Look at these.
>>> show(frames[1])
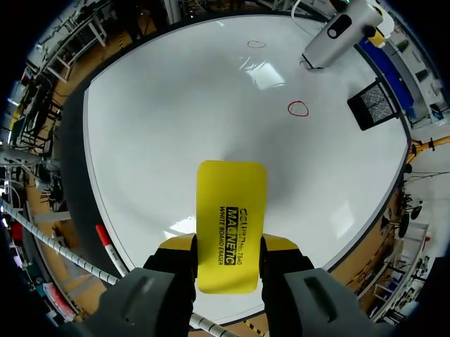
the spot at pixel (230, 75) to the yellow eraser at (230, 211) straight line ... 21 centimeters.
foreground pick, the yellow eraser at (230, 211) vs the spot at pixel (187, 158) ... The yellow eraser at (230, 211).
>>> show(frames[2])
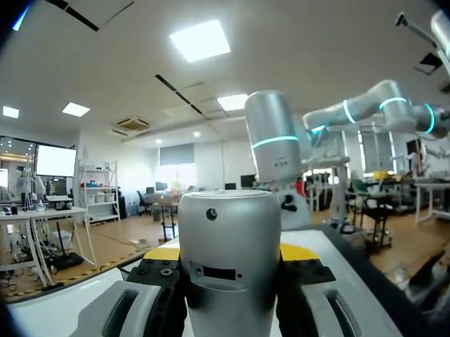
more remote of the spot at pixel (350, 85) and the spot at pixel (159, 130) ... The spot at pixel (159, 130).
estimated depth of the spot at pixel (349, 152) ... 395 centimeters.
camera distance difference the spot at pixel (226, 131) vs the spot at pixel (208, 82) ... 219 centimeters.
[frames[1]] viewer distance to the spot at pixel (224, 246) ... 9 centimeters.
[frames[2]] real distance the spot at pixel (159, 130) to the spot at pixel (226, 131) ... 192 centimeters.
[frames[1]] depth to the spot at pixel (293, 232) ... 18 centimeters.
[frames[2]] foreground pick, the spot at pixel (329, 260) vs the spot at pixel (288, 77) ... The spot at pixel (329, 260).
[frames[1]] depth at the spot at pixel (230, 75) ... 20 centimeters.
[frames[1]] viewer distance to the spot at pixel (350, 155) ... 19 centimeters.
